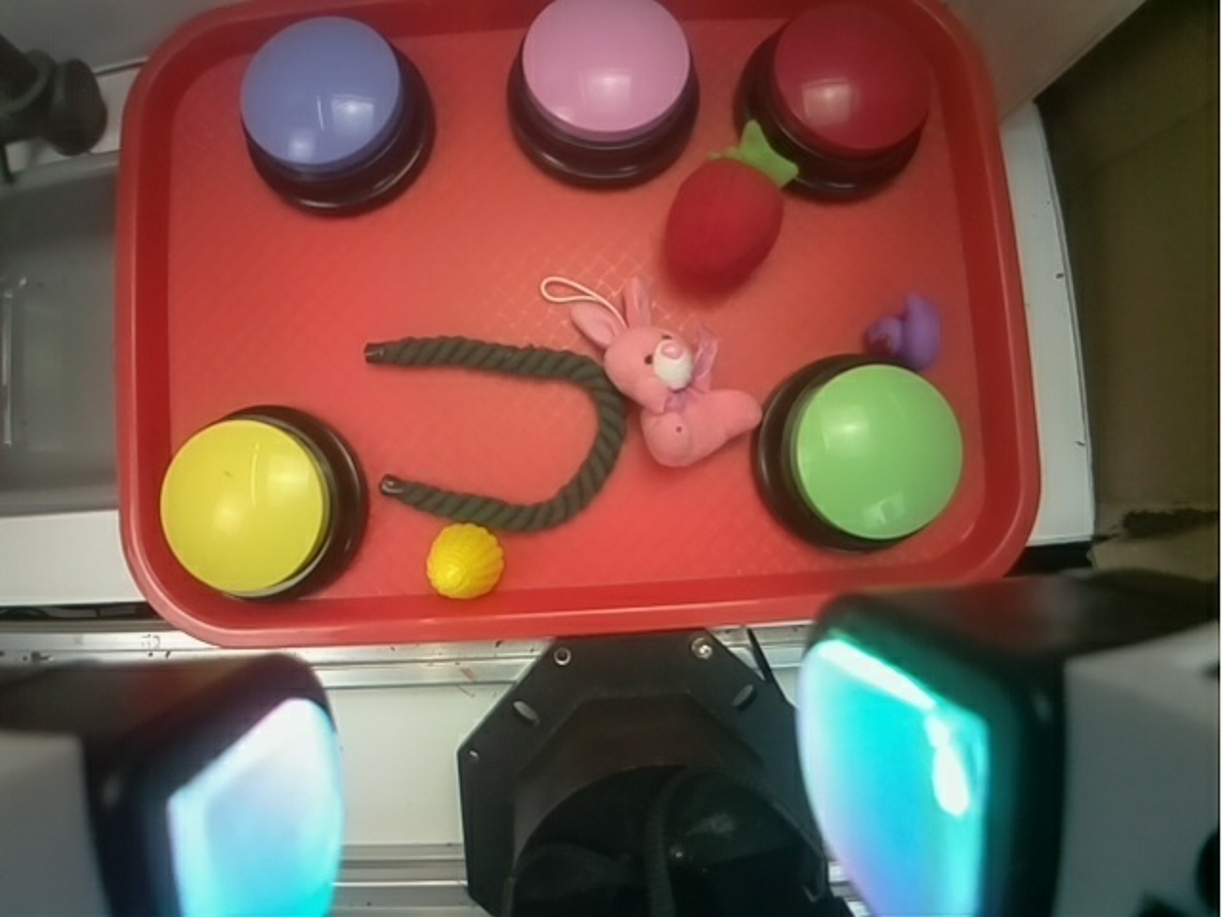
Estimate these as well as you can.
Operator: With x increasing to the right across the image, is the x-coordinate of the green button located at column 875, row 449 less than that of the pink plush animal?
Robot: No
Operator: To swap the places of the pink button located at column 606, row 67 and the red button located at column 850, row 77, which way in the image must the pink button located at column 606, row 67 move, right or left?
Robot: Right
Operator: Before grasping, the arm should get the red button located at column 850, row 77 into the image centre. Should the camera yaw right or left?
Robot: Right
Operator: Taking the top-left corner as the origin, which would have the minimum y pixel coordinate, the pink plush animal or the red button located at column 850, row 77?
Robot: The red button
Operator: If a scanner read this picture from top to bottom, which of the pink button located at column 606, row 67 or the pink plush animal would get scanned last?
Robot: The pink plush animal
Operator: After rotating the image 360 degrees, is the green button located at column 875, row 449 on the left or right of the pink plush animal?
Robot: Right
